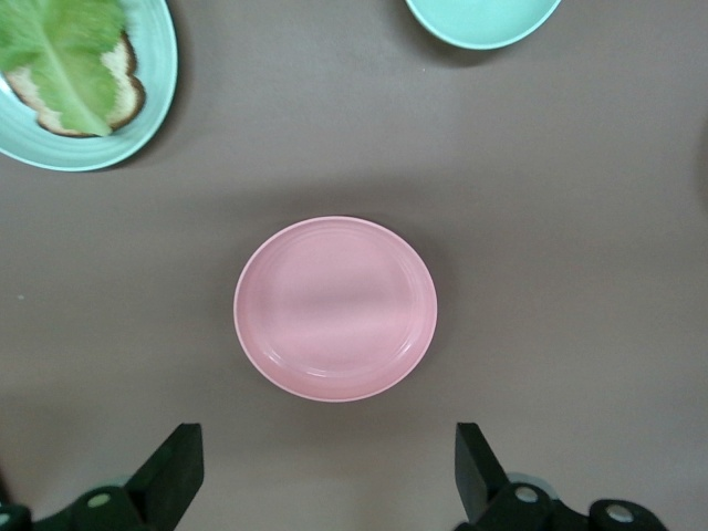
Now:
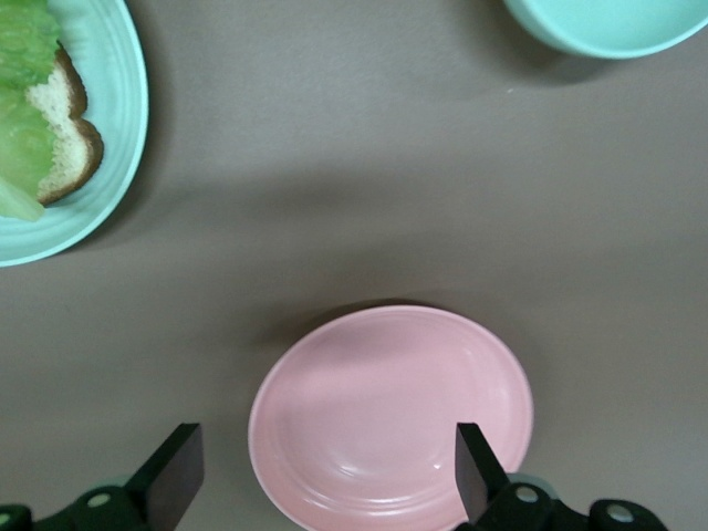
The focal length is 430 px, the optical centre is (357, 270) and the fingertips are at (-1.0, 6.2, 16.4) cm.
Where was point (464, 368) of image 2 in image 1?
[393, 275]
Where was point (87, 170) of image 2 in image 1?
[135, 111]
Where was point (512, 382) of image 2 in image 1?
[426, 289]
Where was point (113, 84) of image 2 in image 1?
[154, 54]
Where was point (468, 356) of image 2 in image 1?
[395, 266]
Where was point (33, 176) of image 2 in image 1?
[102, 110]
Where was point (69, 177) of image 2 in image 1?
[123, 114]
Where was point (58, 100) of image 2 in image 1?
[119, 62]
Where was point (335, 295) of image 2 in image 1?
[300, 208]
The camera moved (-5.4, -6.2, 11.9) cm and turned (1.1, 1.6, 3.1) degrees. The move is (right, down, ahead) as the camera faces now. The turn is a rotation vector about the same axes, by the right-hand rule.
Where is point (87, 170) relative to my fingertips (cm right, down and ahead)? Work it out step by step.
In image 1: (135, 111)
Lens distortion: small, but the point shifts too little to triangulate reliably
Estimated depth ≈ 23.7 cm
Right of the camera = (x − centre x) × depth / focal length = (87 − 357) × 23.7 / 430 = -14.9 cm
Down from the camera = (y − centre y) × depth / focal length = (170 − 270) × 23.7 / 430 = -5.5 cm
Offset = (right, down, depth) − fingertips = (-14.9, -5.5, 23.7) − (-1.0, 6.2, 16.4) = (-13.9, -11.7, 7.3) cm
Between the fingers? no
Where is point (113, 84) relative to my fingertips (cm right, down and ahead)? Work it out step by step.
In image 1: (154, 54)
Lens distortion: small
Without the rotation = (154, 54) rotated by (-1.1, -1.6, -3.1) degrees = (130, 73)
Disparity in x = 130 − 113 = 17 px
Pixels from centre = 130 − 357 = -227 px
Depth = (focal length × move right − pixels from centre × move ahead) / disparity = (430 × (-5.4) − (-227) × 11.9) / 17 = (-2322 − (-2701.3)) / 17 = 379.3 / 17 = 22.3 cm
Right of the camera ≈ -12.8 cm
Down from the camera ≈ -9.8 cm
Offset = (right, down, depth) − fingertips = (-12.8, -9.8, 22.3) − (-1.0, 6.2, 16.4) = (-11.8, -16.0, 5.9) cm
Between the fingers? no
